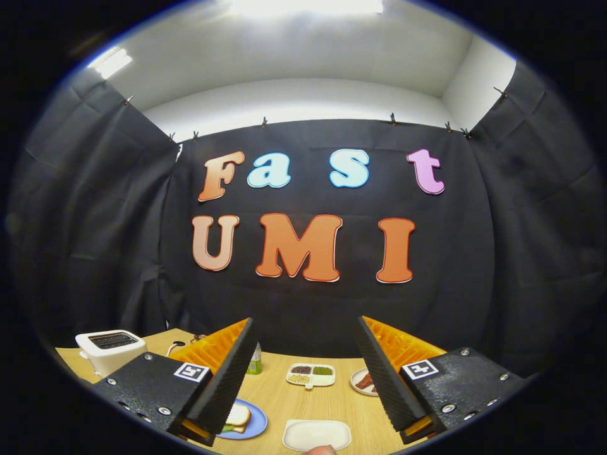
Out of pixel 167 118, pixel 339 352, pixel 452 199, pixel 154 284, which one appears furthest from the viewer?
pixel 167 118

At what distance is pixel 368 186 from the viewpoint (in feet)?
3.023

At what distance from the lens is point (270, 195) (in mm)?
1014

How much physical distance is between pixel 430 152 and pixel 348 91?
1144 millimetres

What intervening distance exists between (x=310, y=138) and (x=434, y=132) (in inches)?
30.33

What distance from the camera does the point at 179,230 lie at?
43.95 inches

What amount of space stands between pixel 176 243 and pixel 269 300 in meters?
0.718

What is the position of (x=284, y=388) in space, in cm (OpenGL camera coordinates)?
(-6.1, -55.5, -44.0)

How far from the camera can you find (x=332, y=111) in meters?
1.377

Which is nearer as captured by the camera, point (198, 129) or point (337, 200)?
point (337, 200)

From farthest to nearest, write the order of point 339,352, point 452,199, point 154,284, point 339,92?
point 339,92 → point 154,284 → point 452,199 → point 339,352

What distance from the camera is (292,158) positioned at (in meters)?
1.057

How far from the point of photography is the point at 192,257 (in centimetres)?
104.7

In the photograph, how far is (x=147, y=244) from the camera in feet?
3.345

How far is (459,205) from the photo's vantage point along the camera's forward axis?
2.635 feet

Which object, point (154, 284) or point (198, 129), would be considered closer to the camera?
point (154, 284)

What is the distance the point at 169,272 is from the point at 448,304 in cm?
150.7

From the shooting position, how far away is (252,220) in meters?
0.996

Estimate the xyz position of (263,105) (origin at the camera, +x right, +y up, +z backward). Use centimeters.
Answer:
(-35.6, 124.4, -152.1)

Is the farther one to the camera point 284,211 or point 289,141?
point 289,141

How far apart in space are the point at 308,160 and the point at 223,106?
4.696ft

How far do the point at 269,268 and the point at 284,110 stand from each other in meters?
1.422

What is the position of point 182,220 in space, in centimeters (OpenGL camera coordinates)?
(-74.8, 5.4, -112.9)
